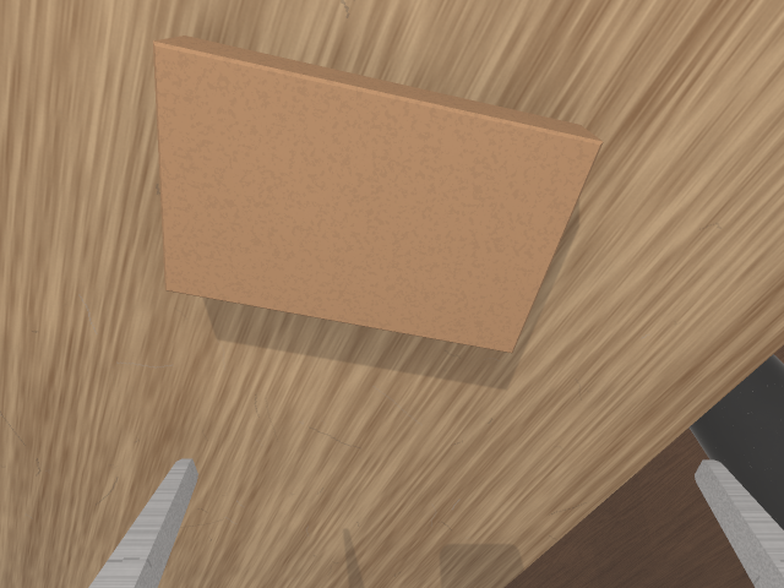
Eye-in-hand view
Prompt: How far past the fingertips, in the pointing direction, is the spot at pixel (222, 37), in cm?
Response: Approximately 8.4 cm.

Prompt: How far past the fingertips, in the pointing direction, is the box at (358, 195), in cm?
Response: Approximately 6.1 cm.

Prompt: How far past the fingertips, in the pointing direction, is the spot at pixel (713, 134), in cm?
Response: Approximately 8.0 cm.

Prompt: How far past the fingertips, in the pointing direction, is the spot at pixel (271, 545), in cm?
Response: Approximately 7.5 cm.

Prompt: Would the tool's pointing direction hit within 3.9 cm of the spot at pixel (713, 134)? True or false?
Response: false

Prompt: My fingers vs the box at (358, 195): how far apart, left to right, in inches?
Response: It's 0.8 in left.

